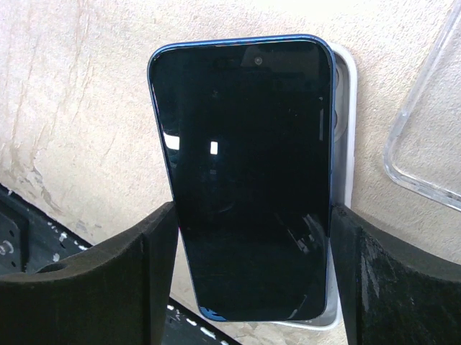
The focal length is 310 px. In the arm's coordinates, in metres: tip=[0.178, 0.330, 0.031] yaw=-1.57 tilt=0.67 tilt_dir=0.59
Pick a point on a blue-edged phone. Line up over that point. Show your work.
Blue-edged phone: at (251, 172)
Going straight down, the gripper lands at: (255, 209)
Offset right in the image ≈ 0.003 m
Offset up in the image ≈ 0.022 m
Image right, in the arm's axes = (cos(yaw), sin(yaw)) = (cos(-1.57), sin(-1.57)) = (0.001, -1.000)
Image up, in the arm's axes = (-sin(yaw), cos(yaw)) = (1.000, 0.001)
Move = offset right × image right + offset up × image up = 0.003 × (0.001, -1.000) + 0.022 × (1.000, 0.001) = (0.022, -0.003) m
New position = tip + move = (0.178, 0.330) + (0.022, -0.003) = (0.200, 0.327) m
Distance to move = √(0.022² + (-0.003)²) = 0.022 m
Lined up before the move (within 0.02 m)? 0.022 ≥ 0.02, so no
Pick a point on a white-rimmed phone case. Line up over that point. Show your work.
White-rimmed phone case: at (346, 129)
Going straight down, the gripper lands at: (255, 209)
Offset right in the image ≈ 0.036 m
Offset up in the image ≈ 0.038 m
Image right, in the arm's axes = (cos(yaw), sin(yaw)) = (cos(-1.57), sin(-1.57)) = (0.001, -1.000)
Image up, in the arm's axes = (-sin(yaw), cos(yaw)) = (1.000, 0.001)
Move = offset right × image right + offset up × image up = 0.036 × (0.001, -1.000) + 0.038 × (1.000, 0.001) = (0.038, -0.036) m
New position = tip + move = (0.178, 0.330) + (0.038, -0.036) = (0.216, 0.294) m
Distance to move = √(0.038² + (-0.036)²) = 0.052 m
Lined up before the move (within 0.02 m)? 0.052 ≥ 0.02, so no
